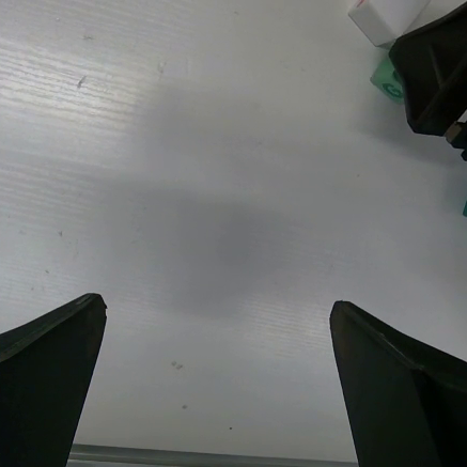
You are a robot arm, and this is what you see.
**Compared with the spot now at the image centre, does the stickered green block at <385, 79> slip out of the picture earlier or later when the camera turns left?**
Earlier.

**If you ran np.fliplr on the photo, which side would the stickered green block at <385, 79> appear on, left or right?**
Left.

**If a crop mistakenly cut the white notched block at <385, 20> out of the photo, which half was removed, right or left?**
Right.

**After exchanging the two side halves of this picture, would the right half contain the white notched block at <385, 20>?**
No.

